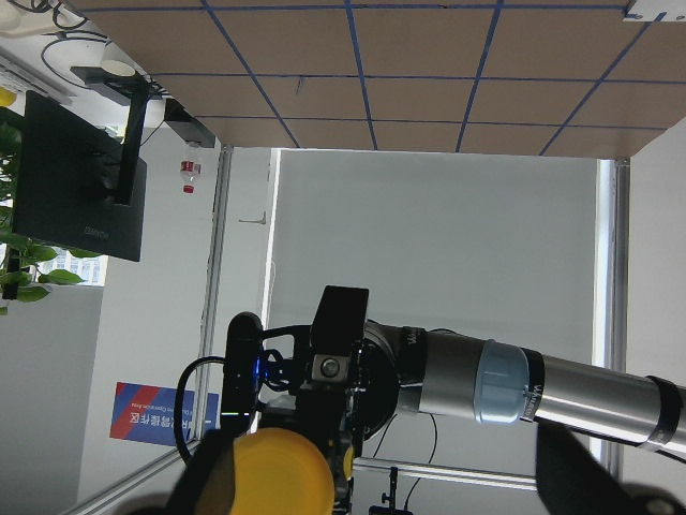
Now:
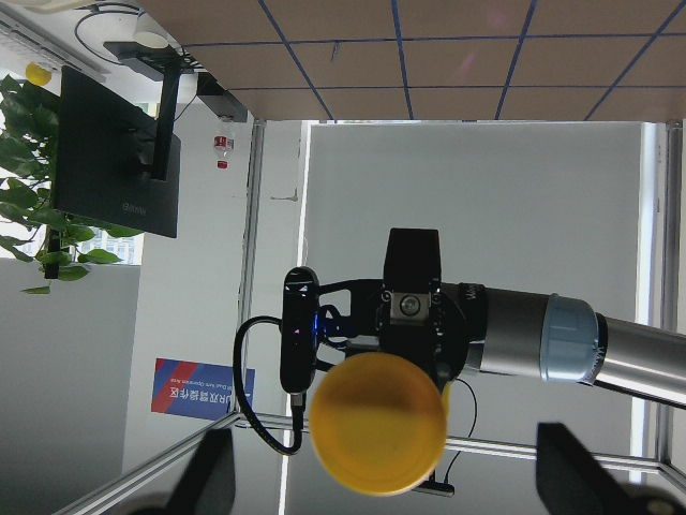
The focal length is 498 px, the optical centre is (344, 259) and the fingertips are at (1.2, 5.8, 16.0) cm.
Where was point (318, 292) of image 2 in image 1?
[262, 336]
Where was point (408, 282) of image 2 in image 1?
[334, 342]
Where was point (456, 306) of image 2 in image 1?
[387, 357]
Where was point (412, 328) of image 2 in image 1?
[327, 392]
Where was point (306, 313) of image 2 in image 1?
[247, 359]
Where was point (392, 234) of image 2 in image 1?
[325, 292]
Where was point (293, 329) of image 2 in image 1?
[235, 373]
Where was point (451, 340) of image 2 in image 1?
[381, 389]
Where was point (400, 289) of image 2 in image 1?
[323, 350]
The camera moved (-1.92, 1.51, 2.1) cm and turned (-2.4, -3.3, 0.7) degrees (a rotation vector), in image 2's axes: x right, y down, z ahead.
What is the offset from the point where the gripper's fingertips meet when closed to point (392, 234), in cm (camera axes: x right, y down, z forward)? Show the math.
Match in image 1: (325, 292)
Lens distortion: small
Corrected for the turn = (325, 292) rotated by (2.4, 3.3, -0.7) degrees = (354, 271)
Shift in x = 354 - 392 = -38 px
Pixels from centre = 354 - 344 = 10 px
Depth = (focal length * move right - pixels from centre * move ahead) / shift = (498 * (-1.92) - 10 * 2.1) / (-38) = (-956.16 - 21) / (-38) = -977.16 / (-38) = 25.7 cm
Right of the camera = (x - centre x) * depth / focal length = (392 - 344) * 25.7 / 498 = 2.5 cm
Down from the camera = (y - centre y) * depth / focal length = (234 - 259) * 25.7 / 498 = -1.3 cm
From the fingertips = (right, down, depth) - fingertips = (2.5, -1.3, 25.7) - (1.2, 5.8, 16.0) = (1.3, -7.1, 9.7) cm
Between the fingers? no
